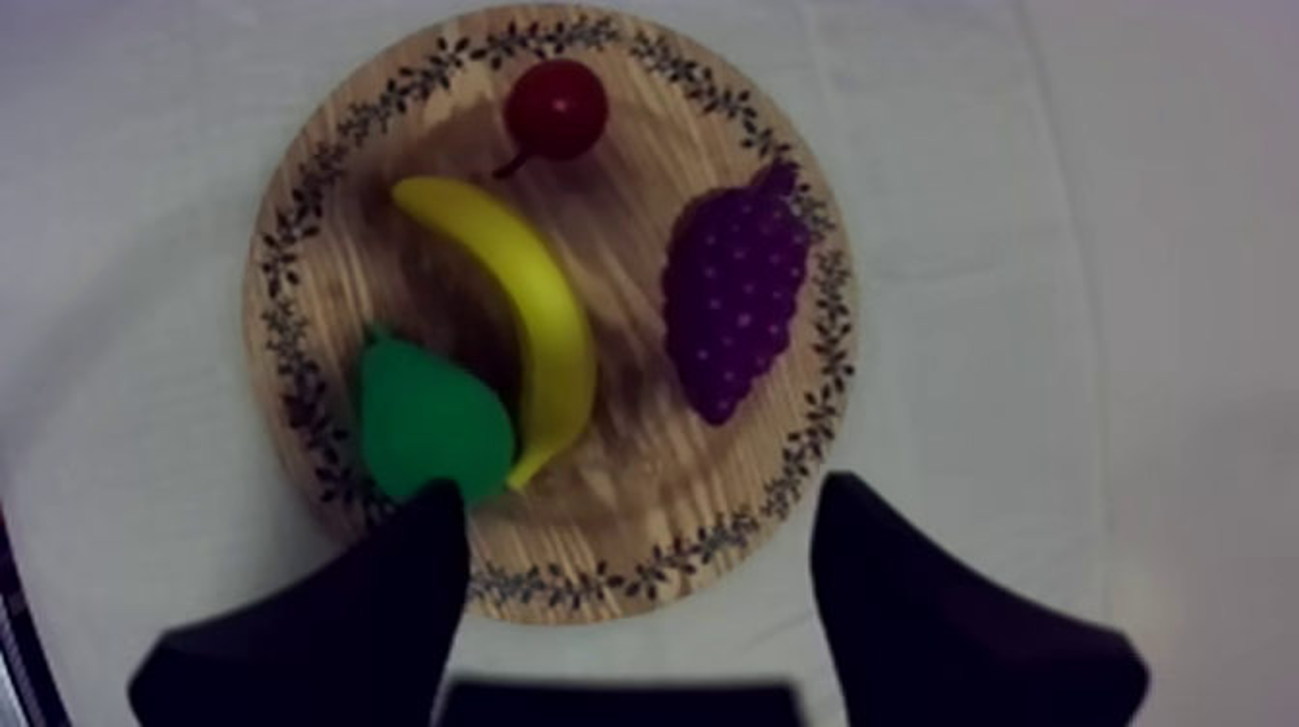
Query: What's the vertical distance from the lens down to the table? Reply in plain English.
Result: It's 0.349 m up.
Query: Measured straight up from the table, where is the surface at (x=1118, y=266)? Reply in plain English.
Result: It's 0.023 m up.
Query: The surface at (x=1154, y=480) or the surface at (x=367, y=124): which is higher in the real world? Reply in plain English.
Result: The surface at (x=1154, y=480) is higher.
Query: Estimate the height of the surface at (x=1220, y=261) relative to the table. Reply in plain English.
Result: It's 0.106 m up.
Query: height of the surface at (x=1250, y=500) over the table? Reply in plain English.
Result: Its height is 0.117 m.
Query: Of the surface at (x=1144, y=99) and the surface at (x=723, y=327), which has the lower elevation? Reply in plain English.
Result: The surface at (x=723, y=327) is lower.
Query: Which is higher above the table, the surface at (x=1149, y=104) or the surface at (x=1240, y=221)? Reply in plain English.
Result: It's the surface at (x=1240, y=221).
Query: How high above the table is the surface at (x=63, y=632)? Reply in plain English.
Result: Its height is 0.000 m.
